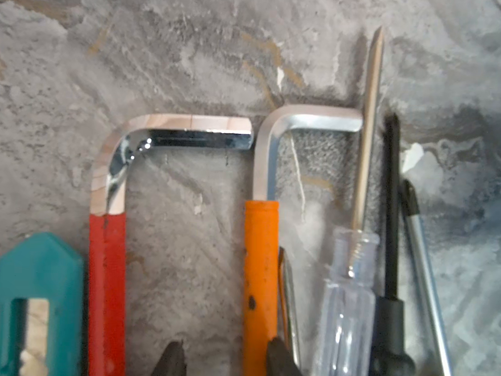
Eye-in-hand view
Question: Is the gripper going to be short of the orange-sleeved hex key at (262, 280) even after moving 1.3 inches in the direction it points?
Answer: No

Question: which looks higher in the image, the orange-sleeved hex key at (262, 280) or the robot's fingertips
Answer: In the image, the orange-sleeved hex key at (262, 280) appears higher than the robot's fingertips.

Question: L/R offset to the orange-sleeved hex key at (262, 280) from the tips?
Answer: Maybe 1.3 centimeters to the right.

